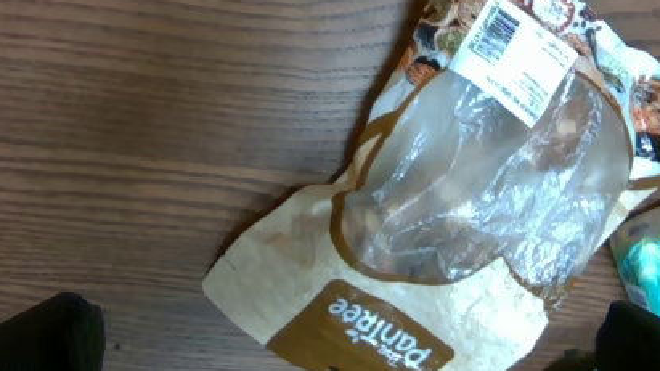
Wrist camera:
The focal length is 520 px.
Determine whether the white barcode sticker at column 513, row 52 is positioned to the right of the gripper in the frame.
Yes
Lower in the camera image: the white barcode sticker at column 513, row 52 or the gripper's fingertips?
The gripper's fingertips are lower in the camera image.
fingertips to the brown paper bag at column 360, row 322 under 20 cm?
Yes
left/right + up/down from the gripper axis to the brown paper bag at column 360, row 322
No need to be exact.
You'd move 0.01 m to the right and 0.10 m down.
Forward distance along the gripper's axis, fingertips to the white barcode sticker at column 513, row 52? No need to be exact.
About 0.14 m along the axis.
